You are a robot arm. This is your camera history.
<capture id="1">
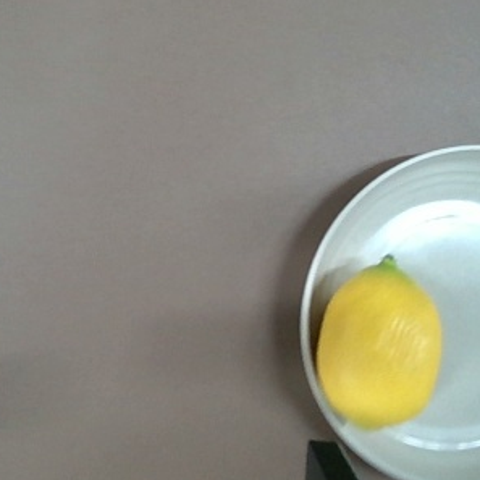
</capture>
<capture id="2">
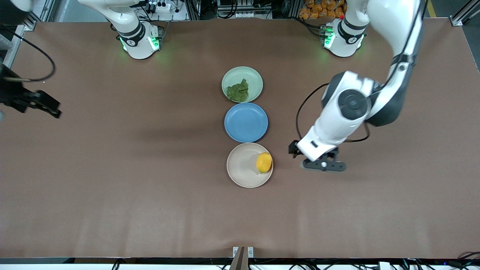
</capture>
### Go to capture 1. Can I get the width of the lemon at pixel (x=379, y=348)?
approximately 74 mm

